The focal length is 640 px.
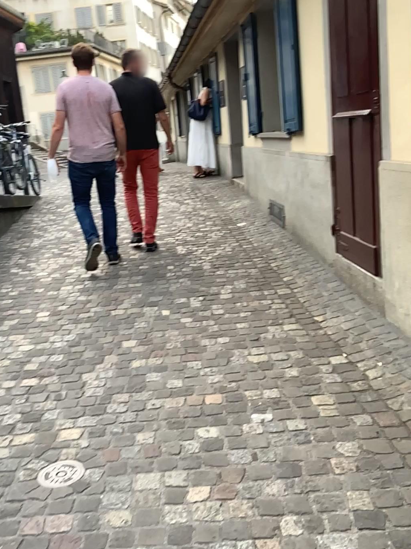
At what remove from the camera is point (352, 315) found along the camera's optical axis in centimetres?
398

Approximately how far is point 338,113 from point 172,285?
1.77 meters

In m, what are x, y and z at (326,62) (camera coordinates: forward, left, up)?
(4.53, -0.85, 1.50)

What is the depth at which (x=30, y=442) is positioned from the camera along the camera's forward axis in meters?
2.86

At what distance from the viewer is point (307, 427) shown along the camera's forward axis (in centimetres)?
281

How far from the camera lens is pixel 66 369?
3573 mm

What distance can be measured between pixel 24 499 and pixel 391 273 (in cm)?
225

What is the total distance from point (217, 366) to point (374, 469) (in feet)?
3.91

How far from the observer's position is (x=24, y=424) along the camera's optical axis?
9.91 feet

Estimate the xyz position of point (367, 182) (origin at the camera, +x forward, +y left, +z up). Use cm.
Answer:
(376, -95, 54)

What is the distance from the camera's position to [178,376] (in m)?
3.41

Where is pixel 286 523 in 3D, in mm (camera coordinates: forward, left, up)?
(2215, -278, -851)

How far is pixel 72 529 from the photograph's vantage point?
2264 mm

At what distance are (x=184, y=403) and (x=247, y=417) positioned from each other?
0.35m

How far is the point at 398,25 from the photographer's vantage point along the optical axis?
3150mm

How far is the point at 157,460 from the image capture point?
8.67 feet
